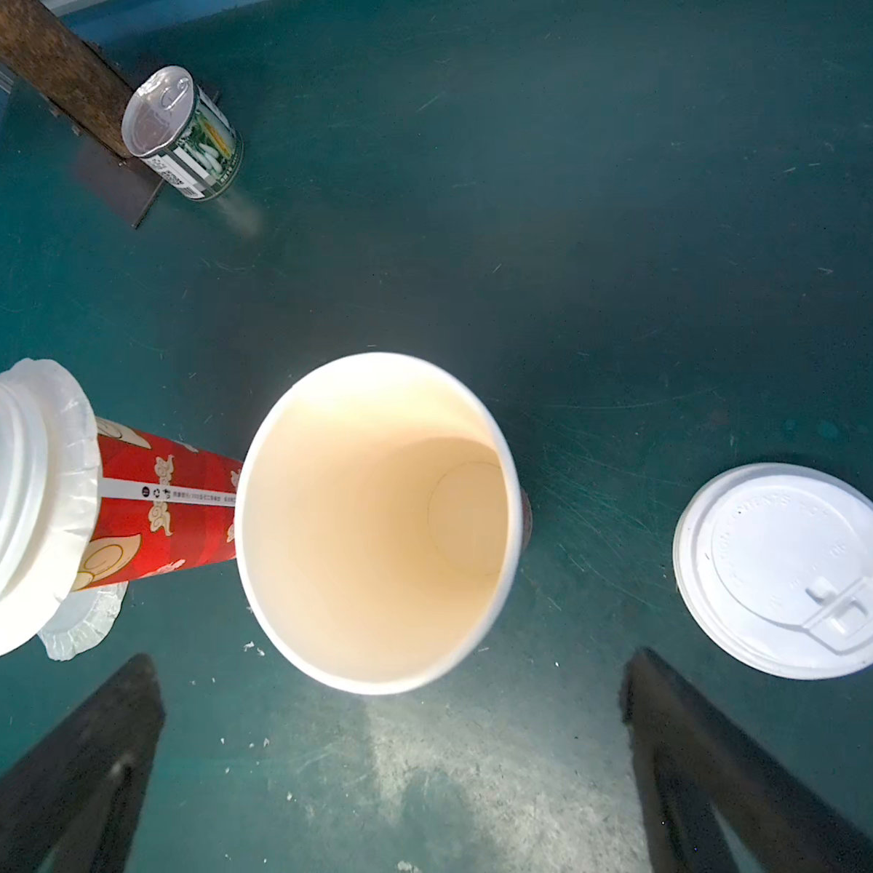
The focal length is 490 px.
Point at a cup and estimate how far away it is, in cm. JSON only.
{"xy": [324, 489], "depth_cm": 18.4}
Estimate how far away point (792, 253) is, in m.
0.264
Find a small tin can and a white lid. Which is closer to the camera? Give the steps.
Small tin can: pixel (178, 132), depth ≈ 38.0 cm
White lid: pixel (794, 574), depth ≈ 22.3 cm
Depths: 22.3 < 38.0
Answer: white lid
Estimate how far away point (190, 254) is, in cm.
43.5
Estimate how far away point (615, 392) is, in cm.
28.2
